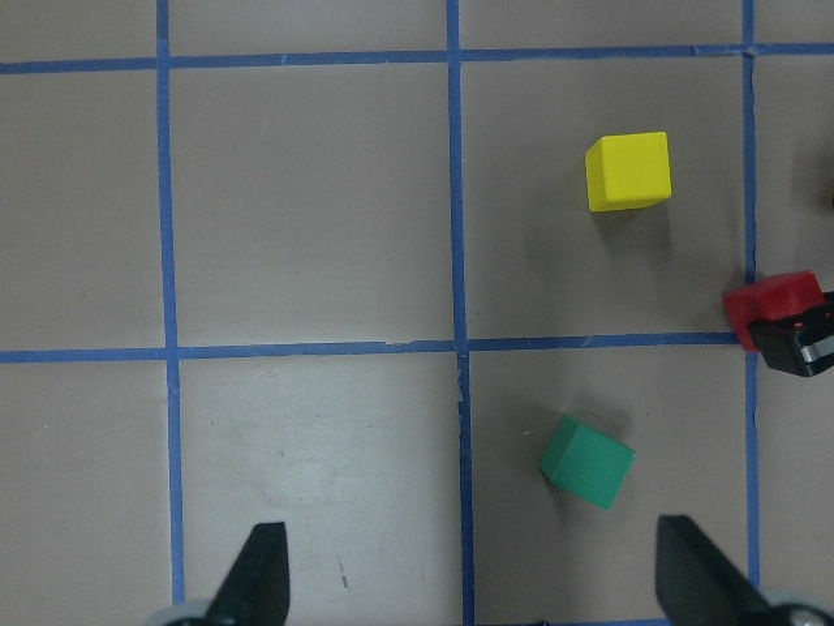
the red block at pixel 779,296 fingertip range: 39 cm
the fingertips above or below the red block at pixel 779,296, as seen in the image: below
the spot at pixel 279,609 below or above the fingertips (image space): below
